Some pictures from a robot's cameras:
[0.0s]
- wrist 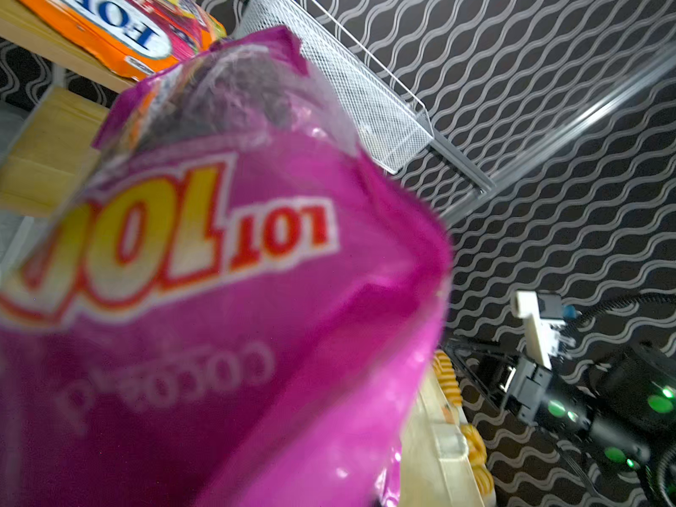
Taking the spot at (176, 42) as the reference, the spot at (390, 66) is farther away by 374 mm.
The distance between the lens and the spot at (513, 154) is 873 mm.
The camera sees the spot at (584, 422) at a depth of 345 mm.
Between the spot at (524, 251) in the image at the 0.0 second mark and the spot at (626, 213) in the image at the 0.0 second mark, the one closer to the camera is the spot at (626, 213) in the image at the 0.0 second mark.
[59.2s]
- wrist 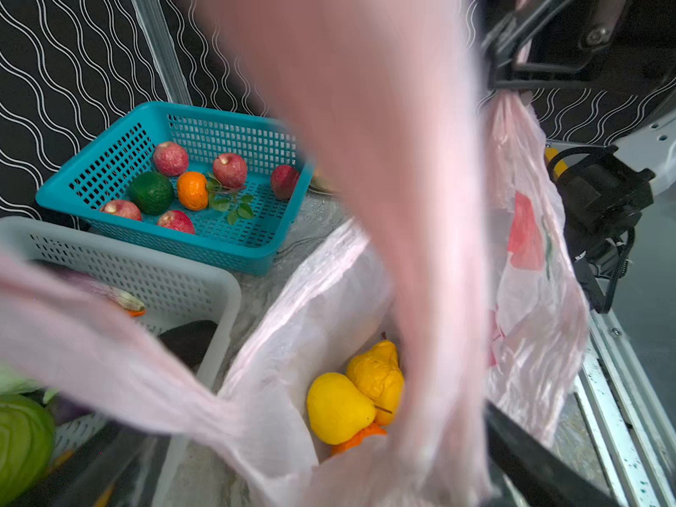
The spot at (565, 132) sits 658 mm from the camera.
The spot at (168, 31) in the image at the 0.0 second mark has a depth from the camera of 211 mm.
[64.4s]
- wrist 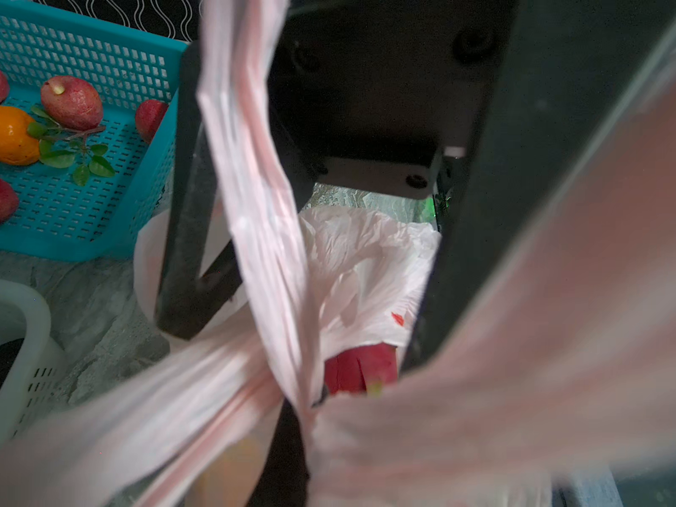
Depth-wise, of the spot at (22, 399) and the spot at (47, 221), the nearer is the spot at (22, 399).
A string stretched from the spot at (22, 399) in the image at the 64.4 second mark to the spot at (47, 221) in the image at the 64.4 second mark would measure 219 mm.
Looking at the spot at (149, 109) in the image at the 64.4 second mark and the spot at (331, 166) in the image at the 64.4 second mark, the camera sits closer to the spot at (331, 166) in the image at the 64.4 second mark.
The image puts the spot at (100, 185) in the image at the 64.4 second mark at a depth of 324 mm.
